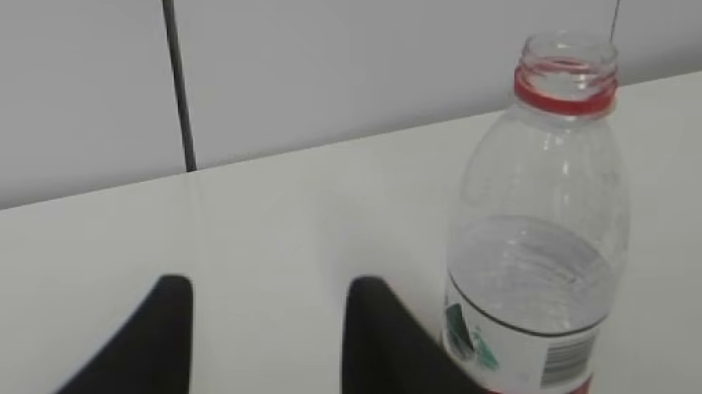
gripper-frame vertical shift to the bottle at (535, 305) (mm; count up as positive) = -66
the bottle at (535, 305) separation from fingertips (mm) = 151
